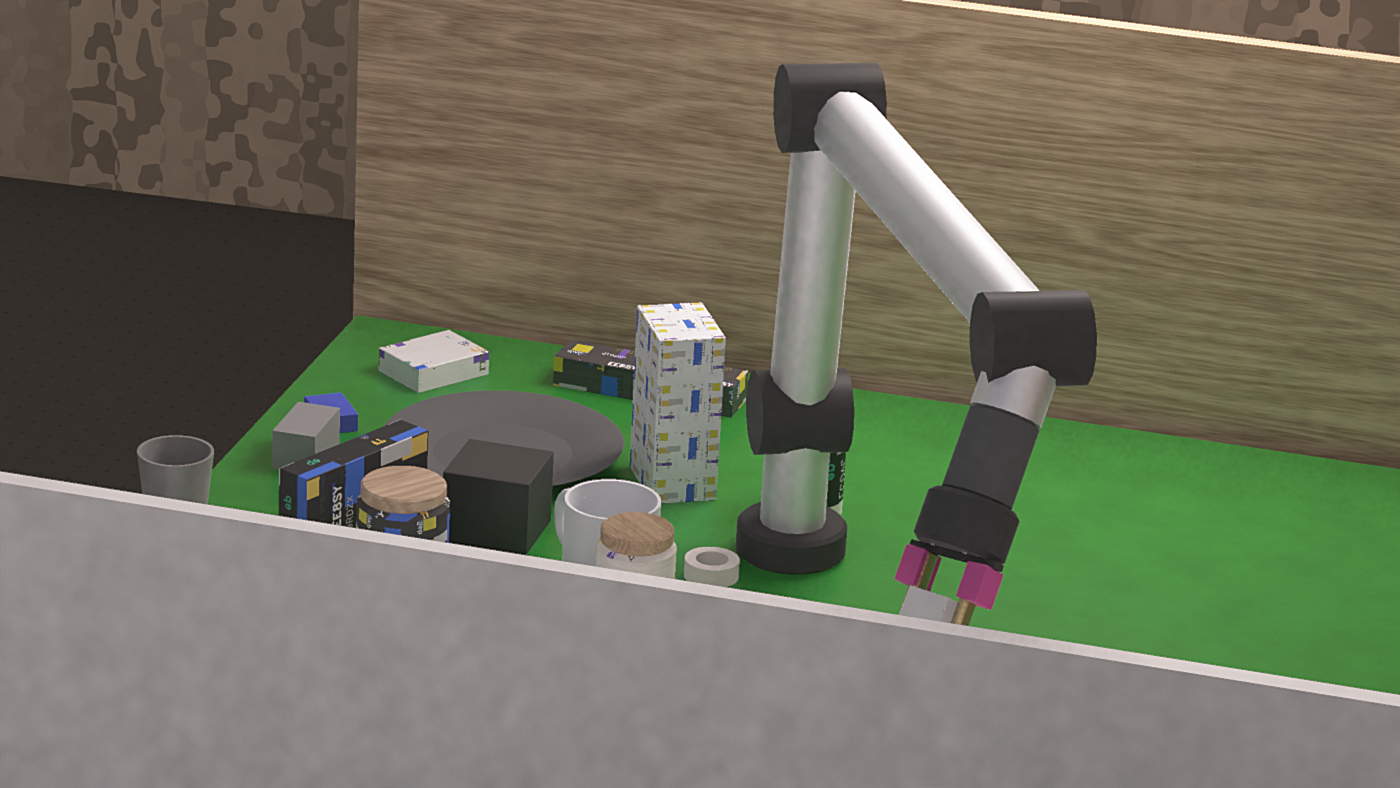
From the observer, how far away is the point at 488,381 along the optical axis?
14.071ft

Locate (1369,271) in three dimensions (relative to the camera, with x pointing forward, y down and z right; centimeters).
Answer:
(414.8, -12.7, 69.3)

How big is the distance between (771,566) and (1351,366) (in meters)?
0.71

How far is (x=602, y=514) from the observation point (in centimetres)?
385.0

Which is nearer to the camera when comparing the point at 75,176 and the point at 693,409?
the point at 693,409

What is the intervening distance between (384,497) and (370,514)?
0.93 inches

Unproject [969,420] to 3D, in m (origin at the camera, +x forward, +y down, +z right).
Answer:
(3.384, 0.022, 0.228)

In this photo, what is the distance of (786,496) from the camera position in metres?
3.88

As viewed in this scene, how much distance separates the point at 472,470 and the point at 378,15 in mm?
661

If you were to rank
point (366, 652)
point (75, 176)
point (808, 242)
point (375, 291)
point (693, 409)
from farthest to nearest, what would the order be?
1. point (75, 176)
2. point (375, 291)
3. point (693, 409)
4. point (808, 242)
5. point (366, 652)

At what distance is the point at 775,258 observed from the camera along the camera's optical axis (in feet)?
14.15

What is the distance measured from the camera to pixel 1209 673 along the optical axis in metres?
3.21

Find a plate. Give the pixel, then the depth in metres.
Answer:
(517,425), 4.175 metres

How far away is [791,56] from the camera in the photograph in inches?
166.21

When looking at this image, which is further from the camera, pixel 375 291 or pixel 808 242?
pixel 375 291

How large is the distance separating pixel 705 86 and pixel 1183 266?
540 mm

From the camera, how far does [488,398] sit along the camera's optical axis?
4.21 m

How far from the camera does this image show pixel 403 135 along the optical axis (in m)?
4.37
